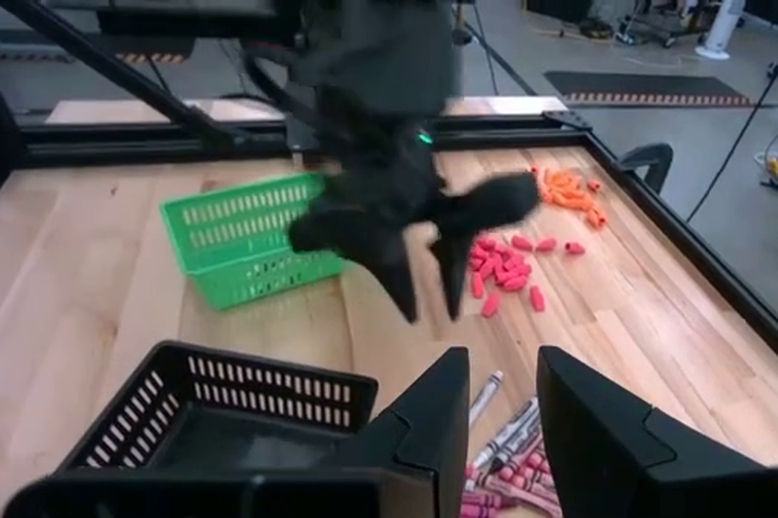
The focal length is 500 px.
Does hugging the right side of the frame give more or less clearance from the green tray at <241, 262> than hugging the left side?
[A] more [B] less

A

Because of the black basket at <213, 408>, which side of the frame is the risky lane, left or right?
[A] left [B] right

A

